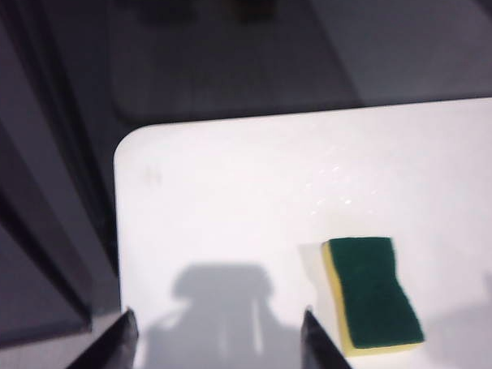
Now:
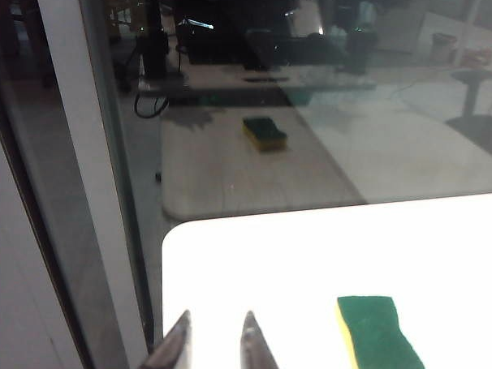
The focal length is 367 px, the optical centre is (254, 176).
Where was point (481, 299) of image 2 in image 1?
[480, 234]
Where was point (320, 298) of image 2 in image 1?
[306, 234]
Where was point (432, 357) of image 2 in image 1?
[425, 305]
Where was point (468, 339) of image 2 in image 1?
[464, 283]
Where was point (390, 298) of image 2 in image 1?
[390, 240]
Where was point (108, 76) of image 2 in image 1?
out of view
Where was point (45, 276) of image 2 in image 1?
out of view
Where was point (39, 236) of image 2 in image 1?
out of view
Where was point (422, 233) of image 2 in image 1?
[425, 149]
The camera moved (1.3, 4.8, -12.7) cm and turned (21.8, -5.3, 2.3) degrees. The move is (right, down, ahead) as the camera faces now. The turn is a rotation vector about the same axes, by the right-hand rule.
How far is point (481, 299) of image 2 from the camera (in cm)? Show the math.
Match in image 1: (480, 234)
Lens distortion: small
Without the rotation = (480, 234) rotated by (-21.8, 5.3, -2.3) degrees = (576, 393)
Shift in x = 576 - 481 = 95 px
Pixels from centre = 576 - 254 = 322 px
Depth = (focal length × move right - pixels from centre × move ahead) / shift = (367 × 1.3 - 322 × (-12.7)) / 95 = (477.1 - (-4089.4)) / 95 = 4566.5 / 95 = 48.1 cm
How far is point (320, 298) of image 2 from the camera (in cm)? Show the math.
Match in image 1: (306, 234)
Lens distortion: small
Without the rotation = (306, 234) rotated by (-21.8, 5.3, -2.3) degrees = (358, 394)
Shift in y = 394 - 298 = 96 px
Pixels from centre = 394 - 176 = 218 px
Depth = (focal length × move down - pixels from centre × move ahead) / shift = (367 × 4.8 - 218 × (-12.7)) / 96 = (1761.6 - (-2768.6)) / 96 = 4530.2 / 96 = 47.2 cm
